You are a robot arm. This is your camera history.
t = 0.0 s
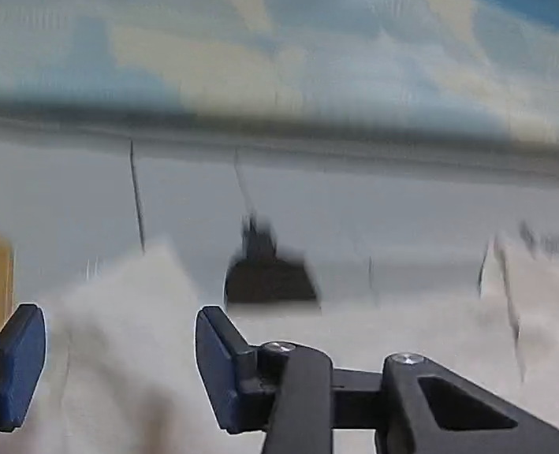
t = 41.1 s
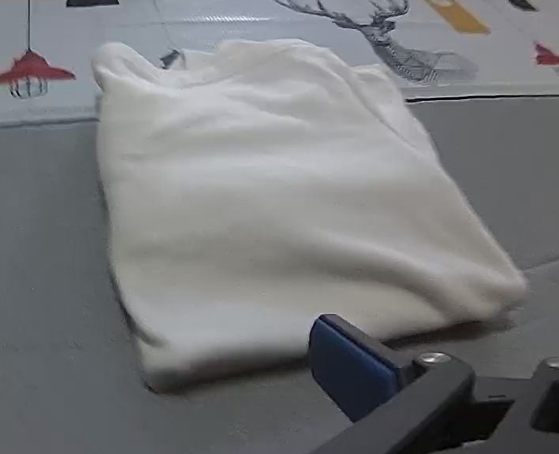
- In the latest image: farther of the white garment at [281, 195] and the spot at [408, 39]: The spot at [408, 39]
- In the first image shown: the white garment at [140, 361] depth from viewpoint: 22.2 centimeters
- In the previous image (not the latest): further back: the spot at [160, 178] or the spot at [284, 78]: The spot at [284, 78]
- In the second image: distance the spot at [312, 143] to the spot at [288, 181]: 4.9 centimeters
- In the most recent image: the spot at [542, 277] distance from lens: 40.4 centimeters
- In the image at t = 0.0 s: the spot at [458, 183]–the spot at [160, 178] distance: 21.1 centimeters
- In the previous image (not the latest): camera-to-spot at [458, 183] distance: 39.0 centimeters
